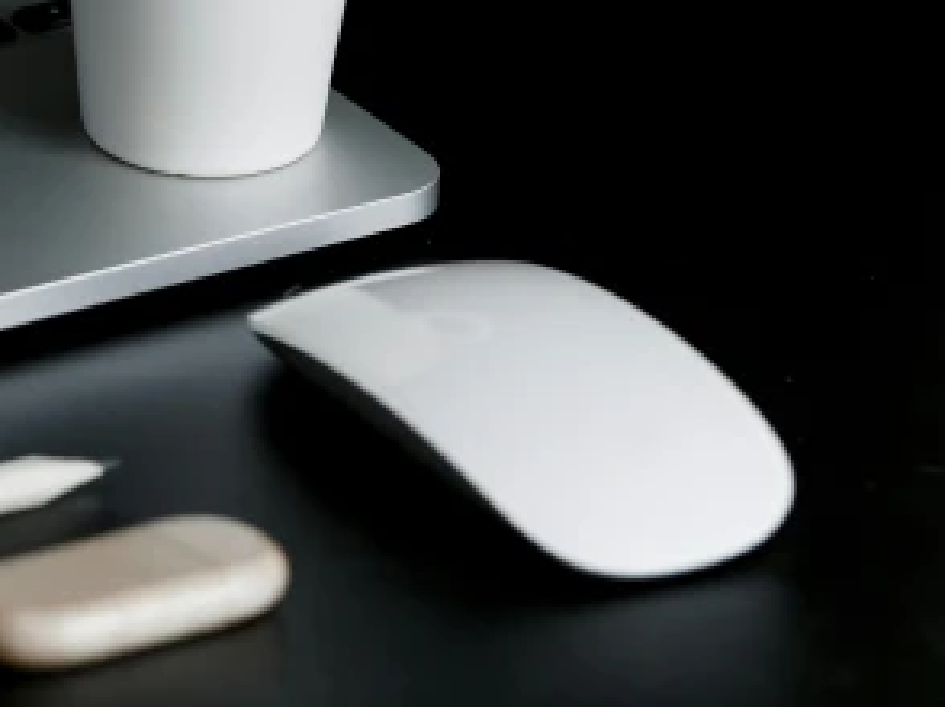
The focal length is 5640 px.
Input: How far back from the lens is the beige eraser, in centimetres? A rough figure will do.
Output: 96
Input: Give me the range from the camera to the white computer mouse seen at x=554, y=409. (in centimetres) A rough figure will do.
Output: 98
